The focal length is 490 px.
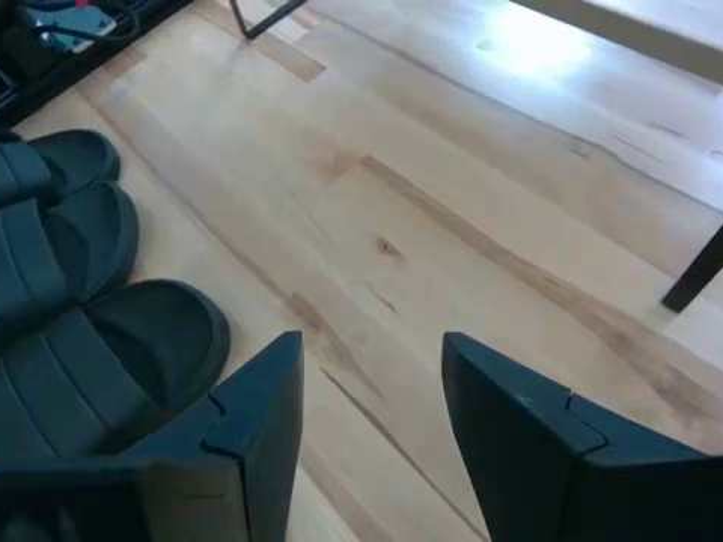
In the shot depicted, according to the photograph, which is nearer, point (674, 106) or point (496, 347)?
point (496, 347)

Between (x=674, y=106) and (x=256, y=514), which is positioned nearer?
(x=256, y=514)

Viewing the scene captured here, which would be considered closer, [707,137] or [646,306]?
[646,306]

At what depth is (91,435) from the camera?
232 millimetres

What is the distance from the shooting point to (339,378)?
0.28 meters

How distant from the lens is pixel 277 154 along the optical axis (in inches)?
14.86

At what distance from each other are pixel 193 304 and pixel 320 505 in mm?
136

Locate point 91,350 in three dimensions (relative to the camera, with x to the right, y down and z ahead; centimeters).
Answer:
(-14.7, 4.3, 26.0)

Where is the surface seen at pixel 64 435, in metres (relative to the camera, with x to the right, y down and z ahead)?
(-0.145, 0.080, 0.230)

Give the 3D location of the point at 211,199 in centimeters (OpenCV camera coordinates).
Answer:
(-11.4, -5.4, 36.6)

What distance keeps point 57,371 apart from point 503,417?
9.97 inches

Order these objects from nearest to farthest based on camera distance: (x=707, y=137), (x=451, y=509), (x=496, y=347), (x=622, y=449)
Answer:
(x=622, y=449) → (x=451, y=509) → (x=496, y=347) → (x=707, y=137)

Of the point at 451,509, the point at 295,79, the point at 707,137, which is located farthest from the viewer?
the point at 295,79

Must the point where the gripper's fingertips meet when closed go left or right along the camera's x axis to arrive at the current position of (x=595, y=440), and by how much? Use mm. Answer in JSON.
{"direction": "right", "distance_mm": 24}

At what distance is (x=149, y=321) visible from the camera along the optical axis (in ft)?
0.97

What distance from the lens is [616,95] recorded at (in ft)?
1.15

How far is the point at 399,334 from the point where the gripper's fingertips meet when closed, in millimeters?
182

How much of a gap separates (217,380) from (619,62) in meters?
0.36

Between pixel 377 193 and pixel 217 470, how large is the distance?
0.993ft

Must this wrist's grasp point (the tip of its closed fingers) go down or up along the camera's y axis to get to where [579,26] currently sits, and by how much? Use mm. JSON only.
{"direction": "up", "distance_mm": 115}

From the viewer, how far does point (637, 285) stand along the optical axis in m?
0.28

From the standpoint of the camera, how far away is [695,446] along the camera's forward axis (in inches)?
9.40

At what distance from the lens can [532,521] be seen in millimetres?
72

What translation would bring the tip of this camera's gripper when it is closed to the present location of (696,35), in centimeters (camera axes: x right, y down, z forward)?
(10.8, -9.8, 6.0)

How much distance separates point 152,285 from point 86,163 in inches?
5.96

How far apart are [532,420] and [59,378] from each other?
0.841 ft

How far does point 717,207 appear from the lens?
0.972ft
